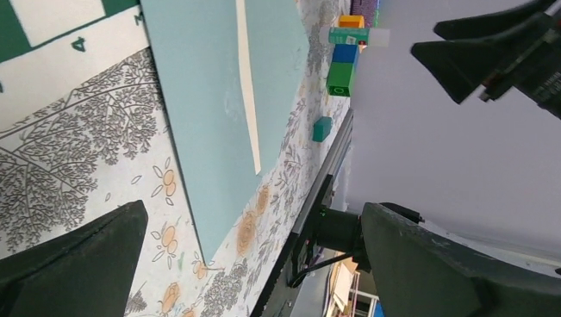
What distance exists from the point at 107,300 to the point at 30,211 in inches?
1.95

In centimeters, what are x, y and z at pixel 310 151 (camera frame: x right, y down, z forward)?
(4.0, -1.0, 51.7)

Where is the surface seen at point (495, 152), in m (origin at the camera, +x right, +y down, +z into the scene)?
(0.432, -0.011, 0.770)

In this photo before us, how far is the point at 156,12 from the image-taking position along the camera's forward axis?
0.563 feet

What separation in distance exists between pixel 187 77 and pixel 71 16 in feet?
0.261

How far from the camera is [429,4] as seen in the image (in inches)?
25.92

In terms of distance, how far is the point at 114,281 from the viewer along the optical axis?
112mm

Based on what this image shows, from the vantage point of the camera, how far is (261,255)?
0.389 meters

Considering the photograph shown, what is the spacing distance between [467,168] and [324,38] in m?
0.517

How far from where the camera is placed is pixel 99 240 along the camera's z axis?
0.334 feet

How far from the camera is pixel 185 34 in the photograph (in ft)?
0.648

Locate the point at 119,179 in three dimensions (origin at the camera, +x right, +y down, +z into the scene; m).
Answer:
(-0.076, 0.010, 0.169)

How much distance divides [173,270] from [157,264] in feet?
0.070

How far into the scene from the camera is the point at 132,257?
0.422 ft

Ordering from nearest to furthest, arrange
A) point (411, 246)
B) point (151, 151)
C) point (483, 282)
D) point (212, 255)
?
1. point (483, 282)
2. point (411, 246)
3. point (151, 151)
4. point (212, 255)

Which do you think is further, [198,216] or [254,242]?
[254,242]

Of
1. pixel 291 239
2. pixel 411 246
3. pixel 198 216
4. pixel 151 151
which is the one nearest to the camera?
pixel 411 246

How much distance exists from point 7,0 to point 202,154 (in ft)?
0.465

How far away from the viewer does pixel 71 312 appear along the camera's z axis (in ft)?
0.285

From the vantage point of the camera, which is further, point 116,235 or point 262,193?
point 262,193

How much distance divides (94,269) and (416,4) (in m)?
0.702

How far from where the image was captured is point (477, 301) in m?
0.072

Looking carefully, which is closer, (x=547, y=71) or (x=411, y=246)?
(x=411, y=246)
